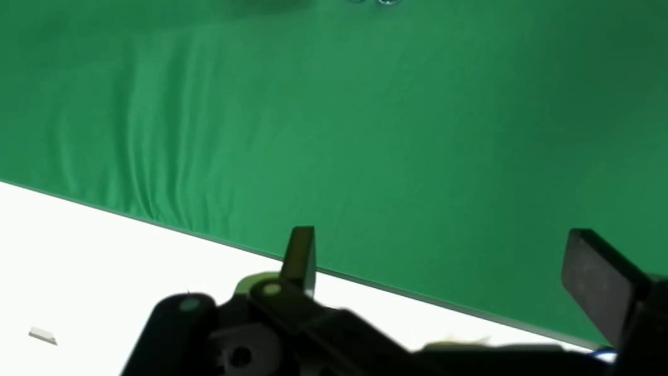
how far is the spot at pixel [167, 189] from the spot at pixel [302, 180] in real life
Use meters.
0.155 m

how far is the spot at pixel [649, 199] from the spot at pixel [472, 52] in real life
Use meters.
0.275 m

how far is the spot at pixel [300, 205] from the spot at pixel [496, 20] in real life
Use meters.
0.282 m

